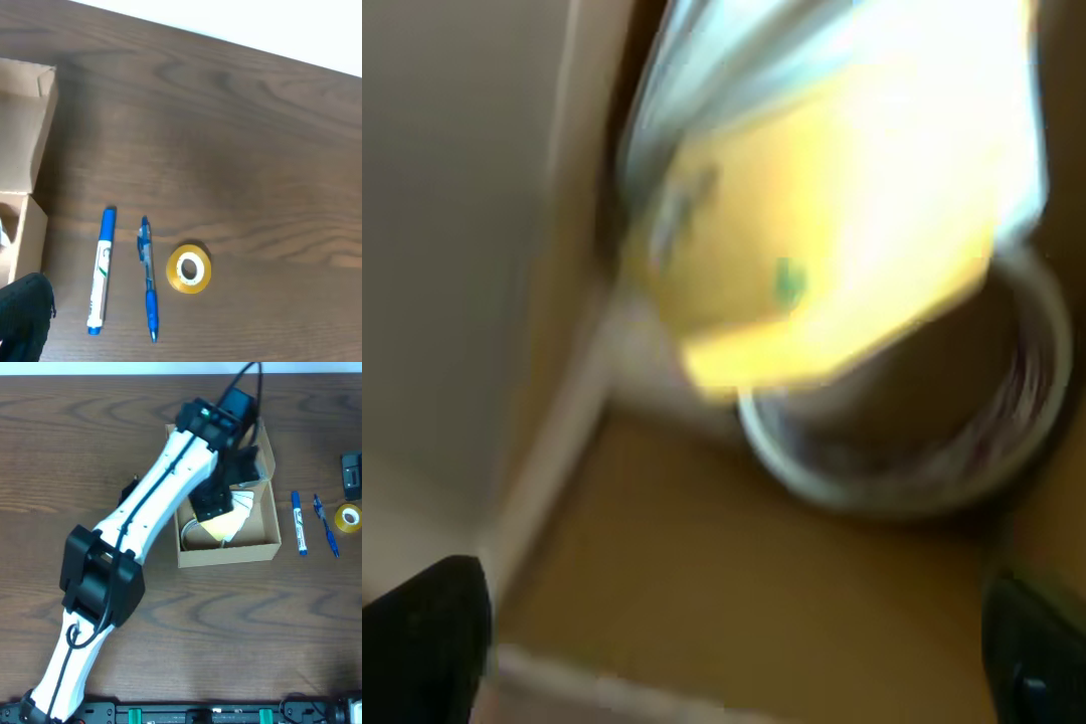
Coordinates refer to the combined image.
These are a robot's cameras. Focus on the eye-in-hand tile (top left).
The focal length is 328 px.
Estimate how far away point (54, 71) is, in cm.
35.3
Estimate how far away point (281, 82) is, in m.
0.55
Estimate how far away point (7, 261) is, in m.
0.35
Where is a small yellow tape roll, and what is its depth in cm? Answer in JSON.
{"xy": [189, 270], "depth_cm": 40.8}
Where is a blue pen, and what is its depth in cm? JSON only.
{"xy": [147, 279], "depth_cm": 39.1}
